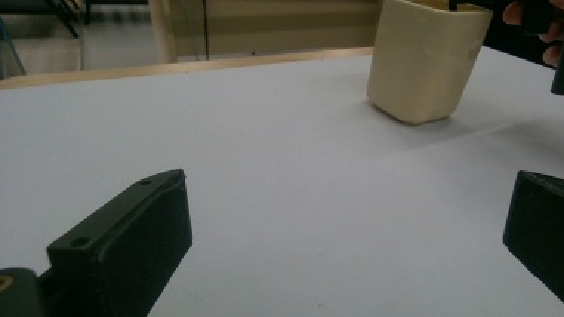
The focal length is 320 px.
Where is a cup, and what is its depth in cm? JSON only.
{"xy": [430, 37], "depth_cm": 28.4}
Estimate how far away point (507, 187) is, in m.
0.265
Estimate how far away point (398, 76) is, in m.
0.318
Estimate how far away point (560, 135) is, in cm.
35.3
